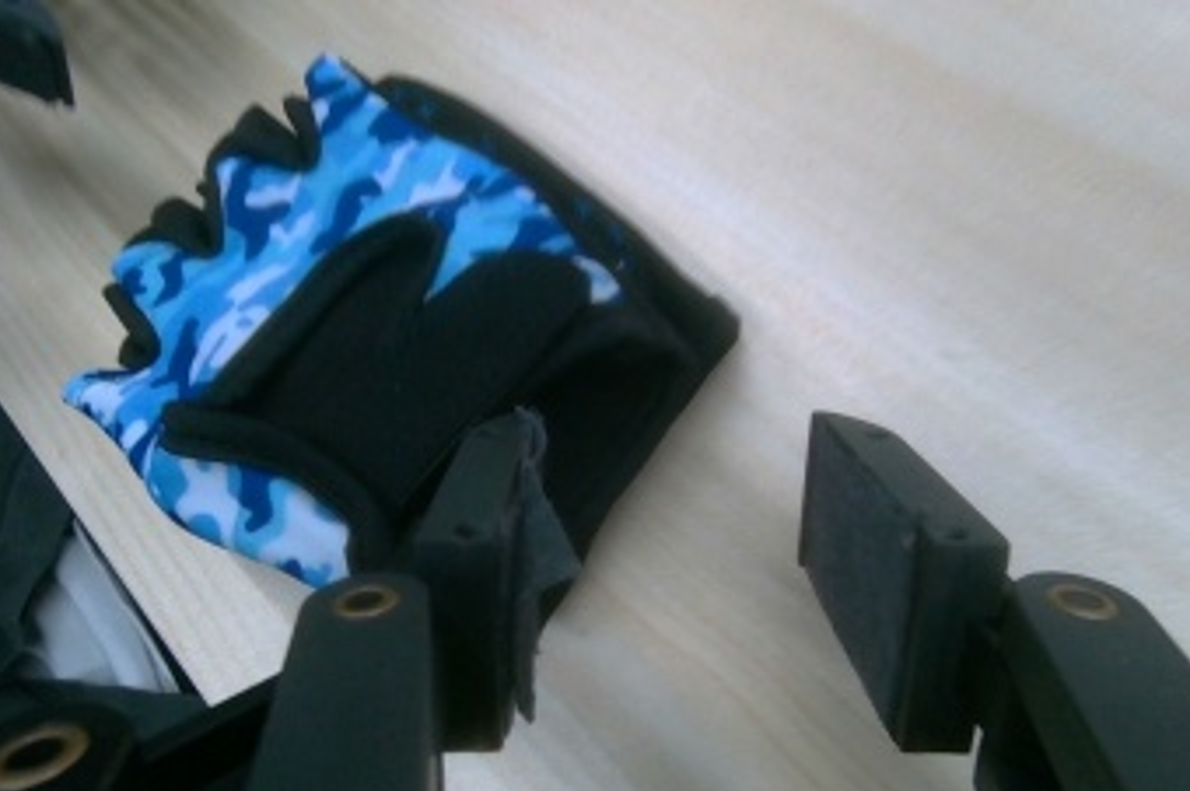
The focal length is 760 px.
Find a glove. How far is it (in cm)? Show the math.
Position in the image: (376, 302)
Edges: (222, 545), (528, 185)
Size in the image = sqrt((528 - 222)**2 + (545 - 185)**2) = 472 px
True size ~ 8.5 cm
Depth = focal length * true size / size in the image = 760 * 8.5 / 472 = 13.7 cm
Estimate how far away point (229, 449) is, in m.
0.130
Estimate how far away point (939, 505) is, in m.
0.076
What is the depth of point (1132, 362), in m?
0.126
